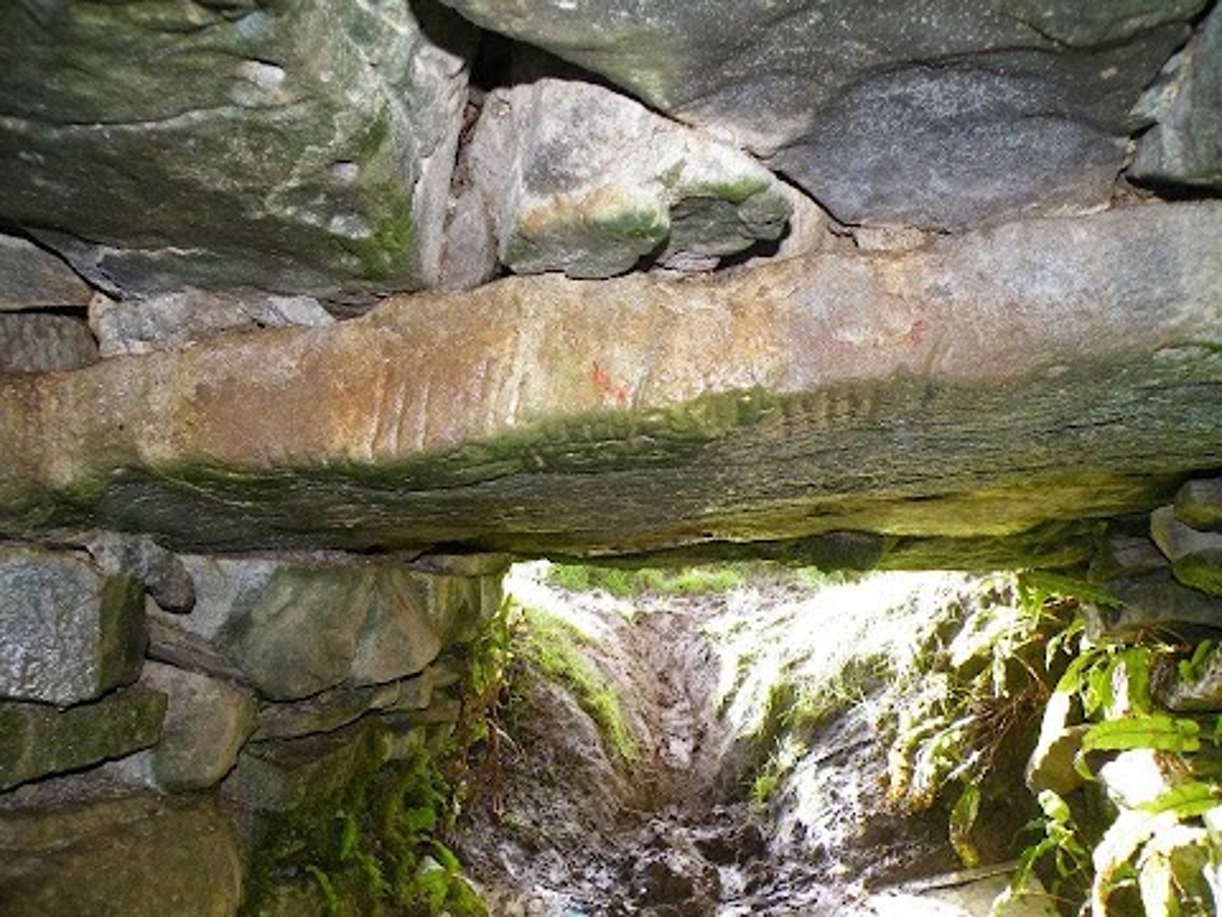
The depth at the moss-covered rock at pixel x=612, y=184 is 41.7 inches.
In this image, the depth of the stone block at pixel x=327, y=620 is roughly 65.2 inches.
The spot at pixel x=240, y=225 appears at a camera distance of 43.6 inches.
In camera coordinates, the spot at pixel x=202, y=138 has a depth of 40.2 inches.
